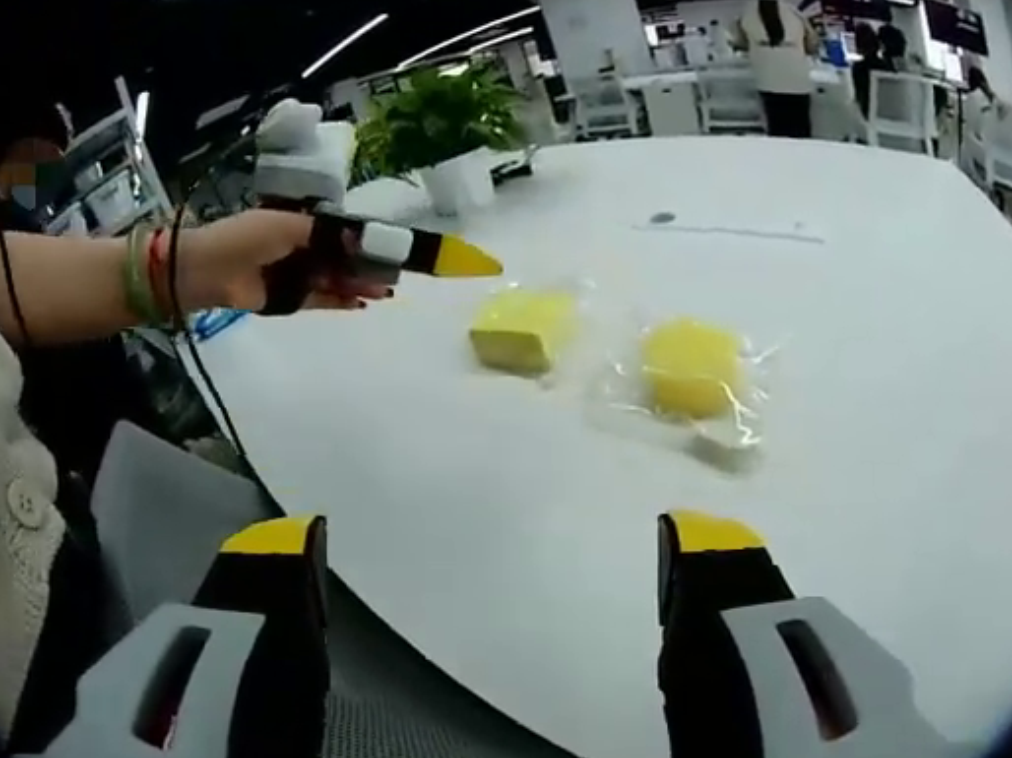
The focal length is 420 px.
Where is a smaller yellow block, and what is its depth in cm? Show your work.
Pixel: (520, 329)
Edge pixels: (471, 331), (573, 331)
Apparent size = 573 − 471 = 102 px
Real size ≈ 10.0 cm
Depth = focal length × real size ÷ apparent size = 420 × 10.0 ÷ 102 = 41.2 cm
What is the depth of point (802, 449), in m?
0.225
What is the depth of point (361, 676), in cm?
19.5
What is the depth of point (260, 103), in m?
4.502
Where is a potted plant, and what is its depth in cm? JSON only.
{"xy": [424, 128], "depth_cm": 72.0}
